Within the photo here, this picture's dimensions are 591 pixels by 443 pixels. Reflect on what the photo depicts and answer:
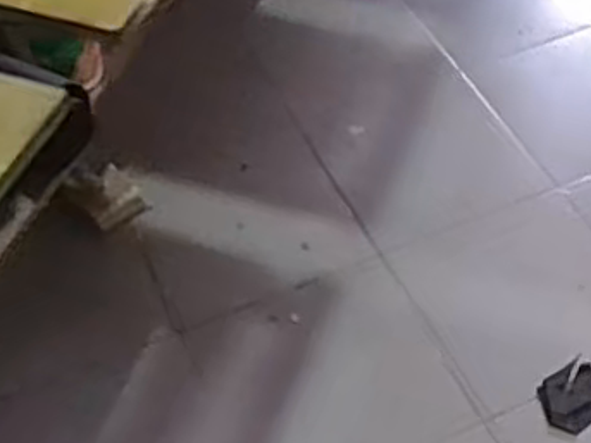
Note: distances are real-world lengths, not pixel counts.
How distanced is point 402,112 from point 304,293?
53.0 cm

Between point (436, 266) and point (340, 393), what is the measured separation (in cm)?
50.7

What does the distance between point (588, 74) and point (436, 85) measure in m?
0.346

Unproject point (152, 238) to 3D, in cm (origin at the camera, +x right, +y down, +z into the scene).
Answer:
(-26.3, 3.3, 194.7)

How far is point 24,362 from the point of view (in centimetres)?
173.5

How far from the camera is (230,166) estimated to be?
2.138 m

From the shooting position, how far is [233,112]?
2.295 meters

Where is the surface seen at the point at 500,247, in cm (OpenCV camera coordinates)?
(43.0, 5.4, 211.5)

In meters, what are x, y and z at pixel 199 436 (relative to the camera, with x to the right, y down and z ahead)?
(-0.153, 0.349, 1.675)

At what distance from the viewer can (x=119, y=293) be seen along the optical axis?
1880 millimetres

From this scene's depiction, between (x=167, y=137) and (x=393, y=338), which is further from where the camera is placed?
(x=167, y=137)

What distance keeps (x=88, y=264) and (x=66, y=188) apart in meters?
0.150

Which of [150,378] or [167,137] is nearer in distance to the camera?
[150,378]

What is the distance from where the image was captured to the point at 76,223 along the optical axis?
6.296 feet

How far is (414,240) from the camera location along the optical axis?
7.099 feet

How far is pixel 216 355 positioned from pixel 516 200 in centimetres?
71.4

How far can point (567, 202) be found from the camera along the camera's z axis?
2.069 m

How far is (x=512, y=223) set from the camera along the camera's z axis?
2099 mm

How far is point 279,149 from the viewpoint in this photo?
2191mm

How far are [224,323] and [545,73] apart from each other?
0.940 metres
